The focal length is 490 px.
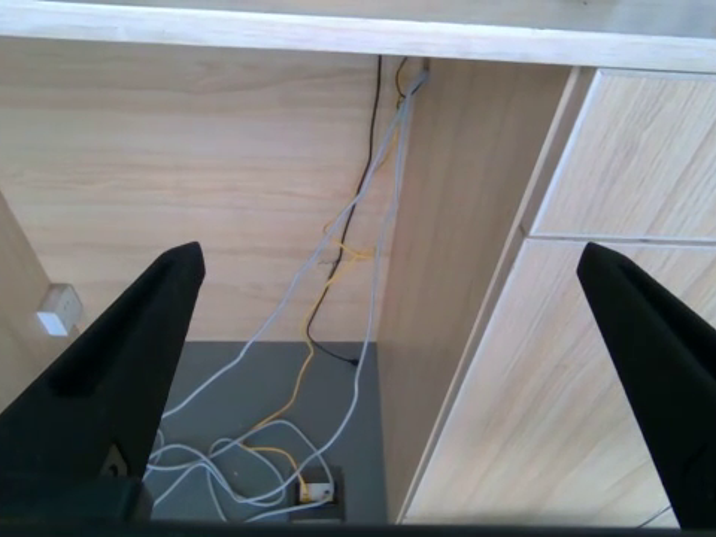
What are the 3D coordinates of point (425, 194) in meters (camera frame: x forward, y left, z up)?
(0.680, -0.093, 0.100)

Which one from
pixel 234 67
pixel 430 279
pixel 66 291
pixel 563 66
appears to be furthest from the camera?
pixel 66 291

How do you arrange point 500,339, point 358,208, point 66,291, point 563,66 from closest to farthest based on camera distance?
point 563,66 → point 500,339 → point 358,208 → point 66,291

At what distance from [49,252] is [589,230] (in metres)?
1.00

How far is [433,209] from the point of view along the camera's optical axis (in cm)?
64.0

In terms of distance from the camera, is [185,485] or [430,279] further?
[185,485]

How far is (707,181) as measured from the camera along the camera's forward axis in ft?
1.20

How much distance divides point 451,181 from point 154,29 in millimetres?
357

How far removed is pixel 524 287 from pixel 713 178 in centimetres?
15.8

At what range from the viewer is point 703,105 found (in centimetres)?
31.7

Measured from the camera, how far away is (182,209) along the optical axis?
0.92 metres

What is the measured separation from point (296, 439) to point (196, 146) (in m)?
0.63

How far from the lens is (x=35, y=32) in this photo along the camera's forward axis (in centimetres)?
27.2

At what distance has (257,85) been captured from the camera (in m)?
0.76

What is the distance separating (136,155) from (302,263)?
1.196 feet

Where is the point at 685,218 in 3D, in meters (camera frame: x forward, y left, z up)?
(0.396, -0.265, 0.040)

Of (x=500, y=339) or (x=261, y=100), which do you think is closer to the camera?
(x=500, y=339)

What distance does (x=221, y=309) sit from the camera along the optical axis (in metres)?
1.11

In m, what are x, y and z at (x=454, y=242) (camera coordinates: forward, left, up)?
(0.542, -0.106, 0.027)

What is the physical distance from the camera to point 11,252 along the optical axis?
2.924 feet

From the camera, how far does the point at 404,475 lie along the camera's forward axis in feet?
2.53
